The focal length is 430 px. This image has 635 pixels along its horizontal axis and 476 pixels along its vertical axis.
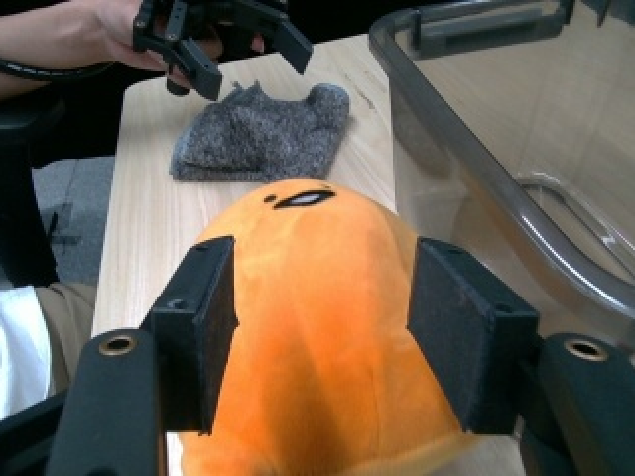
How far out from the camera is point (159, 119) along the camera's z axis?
0.467 metres

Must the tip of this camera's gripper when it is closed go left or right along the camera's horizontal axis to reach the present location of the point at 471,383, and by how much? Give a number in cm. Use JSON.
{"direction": "right", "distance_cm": 2.7}

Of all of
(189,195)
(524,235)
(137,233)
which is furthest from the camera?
(189,195)

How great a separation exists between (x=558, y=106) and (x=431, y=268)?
10.97 inches

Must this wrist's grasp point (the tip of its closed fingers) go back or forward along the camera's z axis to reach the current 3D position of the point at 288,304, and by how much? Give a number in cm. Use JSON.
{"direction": "forward", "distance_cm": 2.9}

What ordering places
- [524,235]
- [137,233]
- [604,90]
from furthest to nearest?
1. [137,233]
2. [604,90]
3. [524,235]

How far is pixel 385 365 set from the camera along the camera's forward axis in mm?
134

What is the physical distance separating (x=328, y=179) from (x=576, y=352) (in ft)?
1.000

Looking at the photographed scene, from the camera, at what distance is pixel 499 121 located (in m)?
0.313

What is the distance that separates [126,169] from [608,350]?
0.411 metres

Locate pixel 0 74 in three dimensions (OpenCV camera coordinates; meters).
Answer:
(-0.294, -0.153, 0.375)

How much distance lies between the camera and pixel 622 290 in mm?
105

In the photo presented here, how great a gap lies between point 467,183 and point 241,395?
10.1 cm

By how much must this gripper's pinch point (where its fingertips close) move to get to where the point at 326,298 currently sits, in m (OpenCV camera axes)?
(0.003, 0.013, 0.028)

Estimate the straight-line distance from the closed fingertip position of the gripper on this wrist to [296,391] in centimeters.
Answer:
4.2

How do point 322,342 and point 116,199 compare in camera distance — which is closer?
point 322,342

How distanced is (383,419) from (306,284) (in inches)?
1.87

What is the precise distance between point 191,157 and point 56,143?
48.58 inches

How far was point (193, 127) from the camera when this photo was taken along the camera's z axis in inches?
14.49

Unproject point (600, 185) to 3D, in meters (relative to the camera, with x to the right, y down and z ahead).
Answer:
(0.205, -0.038, 0.331)

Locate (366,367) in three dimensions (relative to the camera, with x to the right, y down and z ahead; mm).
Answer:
(14, 39, 132)

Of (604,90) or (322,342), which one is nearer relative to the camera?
(322,342)

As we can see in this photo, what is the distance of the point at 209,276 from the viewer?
8.0 centimetres

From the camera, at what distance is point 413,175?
252mm

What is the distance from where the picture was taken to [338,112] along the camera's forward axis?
1.295 ft

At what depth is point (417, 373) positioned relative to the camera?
13.8 centimetres

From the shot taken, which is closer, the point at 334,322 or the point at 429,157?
the point at 334,322
